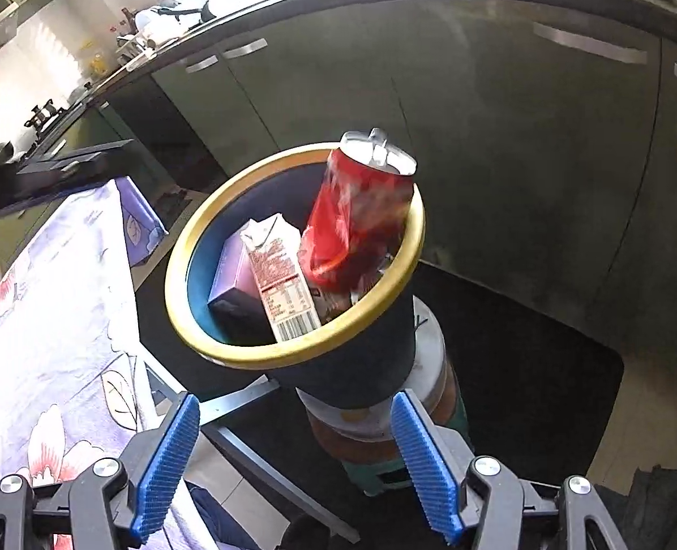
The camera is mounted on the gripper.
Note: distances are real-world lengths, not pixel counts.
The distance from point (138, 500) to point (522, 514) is 8.6 cm.
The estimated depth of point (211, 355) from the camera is 22.4 cm.
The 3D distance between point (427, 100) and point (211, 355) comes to 48.7 cm.
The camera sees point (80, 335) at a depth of 22.7 cm.
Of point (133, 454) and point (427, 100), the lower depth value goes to point (133, 454).
